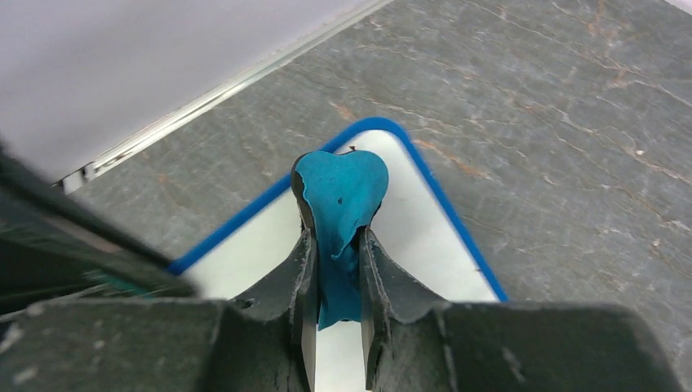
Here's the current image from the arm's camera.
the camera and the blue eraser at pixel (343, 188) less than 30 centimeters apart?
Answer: yes
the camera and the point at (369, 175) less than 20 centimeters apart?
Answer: yes
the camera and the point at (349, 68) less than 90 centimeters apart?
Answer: yes
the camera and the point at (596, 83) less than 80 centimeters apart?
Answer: yes
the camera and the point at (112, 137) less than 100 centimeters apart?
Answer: yes
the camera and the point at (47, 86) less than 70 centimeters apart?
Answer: yes
